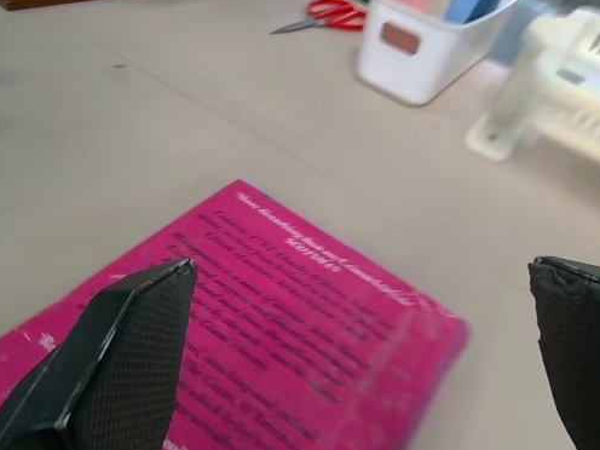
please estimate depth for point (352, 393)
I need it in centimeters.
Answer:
21 cm.
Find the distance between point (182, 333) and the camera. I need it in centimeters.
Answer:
10 cm.
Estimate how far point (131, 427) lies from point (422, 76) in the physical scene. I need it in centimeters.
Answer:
About 42 cm apart.
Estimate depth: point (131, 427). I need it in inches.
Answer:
Estimated at 3 in.
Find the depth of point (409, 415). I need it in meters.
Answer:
I'd say 0.21 m.
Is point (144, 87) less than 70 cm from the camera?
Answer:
Yes
